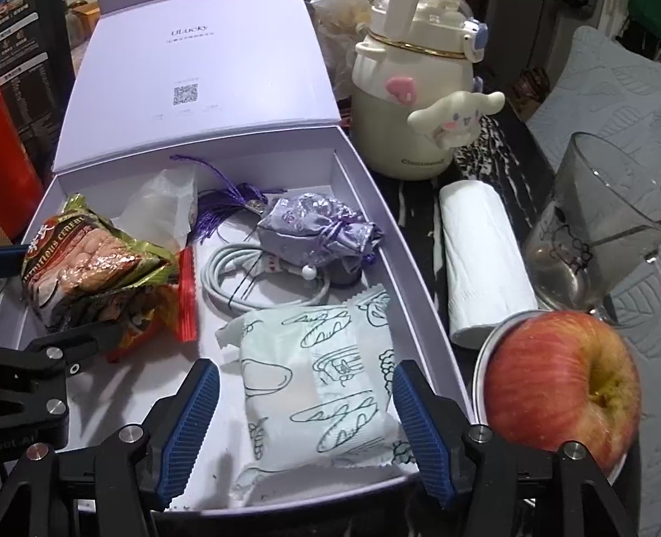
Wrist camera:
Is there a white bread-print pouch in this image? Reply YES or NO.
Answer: YES.
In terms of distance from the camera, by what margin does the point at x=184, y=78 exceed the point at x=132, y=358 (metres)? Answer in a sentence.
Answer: I'd say 0.054 m.
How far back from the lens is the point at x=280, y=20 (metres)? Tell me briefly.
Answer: 0.250 m from the camera.
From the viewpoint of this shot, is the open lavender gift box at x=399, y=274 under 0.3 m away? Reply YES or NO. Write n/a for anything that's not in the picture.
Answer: YES.
